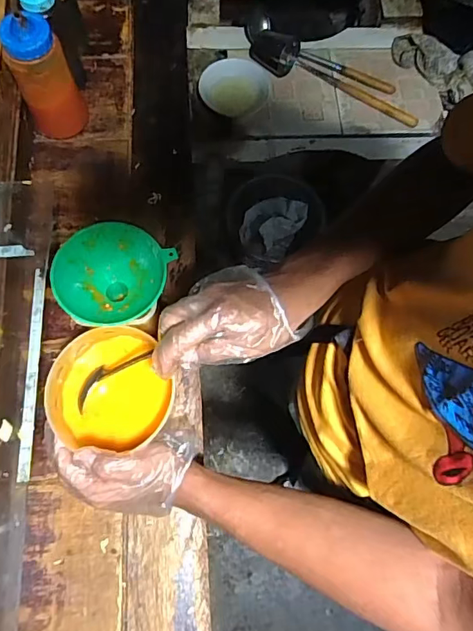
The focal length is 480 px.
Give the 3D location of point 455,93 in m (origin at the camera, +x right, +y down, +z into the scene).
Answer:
(0.522, -0.531, 1.087)

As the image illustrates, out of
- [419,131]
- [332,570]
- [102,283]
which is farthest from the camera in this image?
[419,131]

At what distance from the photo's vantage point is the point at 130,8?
2.427 ft

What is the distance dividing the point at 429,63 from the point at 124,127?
2.711 feet

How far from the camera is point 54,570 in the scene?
561mm

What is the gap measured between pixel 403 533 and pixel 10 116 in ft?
2.10

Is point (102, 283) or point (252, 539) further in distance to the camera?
point (102, 283)

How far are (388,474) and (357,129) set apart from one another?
865 millimetres

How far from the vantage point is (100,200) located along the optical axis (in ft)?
2.16

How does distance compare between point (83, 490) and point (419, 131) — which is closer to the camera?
point (83, 490)

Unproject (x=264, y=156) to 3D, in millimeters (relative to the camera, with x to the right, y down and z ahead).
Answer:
(66, -390, 1125)

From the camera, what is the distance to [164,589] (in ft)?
1.86

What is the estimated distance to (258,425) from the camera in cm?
147.5

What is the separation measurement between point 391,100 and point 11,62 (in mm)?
863

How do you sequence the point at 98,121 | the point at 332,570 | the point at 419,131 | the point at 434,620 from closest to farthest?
the point at 434,620
the point at 332,570
the point at 98,121
the point at 419,131

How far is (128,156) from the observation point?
67.9 centimetres

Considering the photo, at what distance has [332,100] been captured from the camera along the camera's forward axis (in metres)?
1.08

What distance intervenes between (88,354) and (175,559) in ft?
0.81

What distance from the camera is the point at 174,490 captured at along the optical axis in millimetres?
496

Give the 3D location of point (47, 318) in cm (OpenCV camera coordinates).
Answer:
(-24.4, 0.0, 62.6)

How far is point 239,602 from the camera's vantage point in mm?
1380

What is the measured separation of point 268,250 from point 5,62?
1008 mm

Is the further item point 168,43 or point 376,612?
point 168,43
